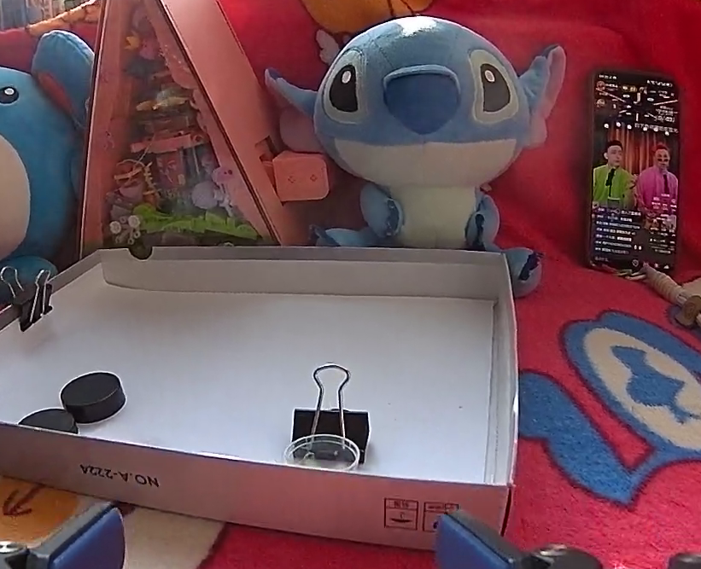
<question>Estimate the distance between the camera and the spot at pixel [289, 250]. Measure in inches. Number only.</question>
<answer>16.8</answer>
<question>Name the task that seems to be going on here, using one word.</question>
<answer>Sorting</answer>
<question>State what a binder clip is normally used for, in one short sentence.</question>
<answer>It is used to hold sheets of paper together.</answer>
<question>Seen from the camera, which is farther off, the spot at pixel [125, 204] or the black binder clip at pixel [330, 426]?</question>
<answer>spot at pixel [125, 204]</answer>
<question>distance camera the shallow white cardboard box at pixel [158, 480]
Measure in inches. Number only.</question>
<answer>9.0</answer>
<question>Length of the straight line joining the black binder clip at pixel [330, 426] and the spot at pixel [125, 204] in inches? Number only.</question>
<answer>11.3</answer>
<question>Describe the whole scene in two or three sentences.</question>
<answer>A shallow white cardboard box sits on a red patterned blanket, holding black round objects, a black binder clip and a small clear round item, with another binder clip at its left edge. Behind it are blue plush toys, a pink triangular case with colorful contents, and a phone showing two people in bright green and pink jackets. Parts of a blue and black gripper are visible along the bottom edge.</answer>
